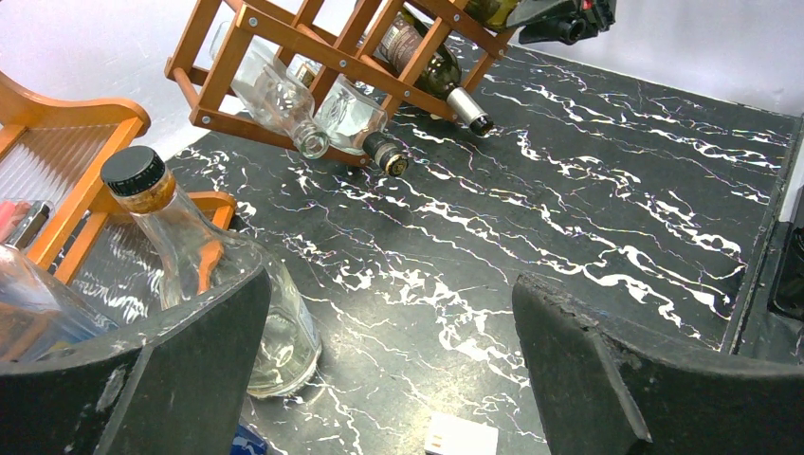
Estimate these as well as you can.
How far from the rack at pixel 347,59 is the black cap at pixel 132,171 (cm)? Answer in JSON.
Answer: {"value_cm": 29.4}
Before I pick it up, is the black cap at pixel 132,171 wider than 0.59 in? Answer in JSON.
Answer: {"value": true}
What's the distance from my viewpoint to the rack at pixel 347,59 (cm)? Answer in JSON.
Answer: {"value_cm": 43.8}
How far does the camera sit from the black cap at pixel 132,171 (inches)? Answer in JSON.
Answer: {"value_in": 7.9}
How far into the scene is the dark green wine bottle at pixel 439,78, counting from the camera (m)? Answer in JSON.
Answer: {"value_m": 0.551}
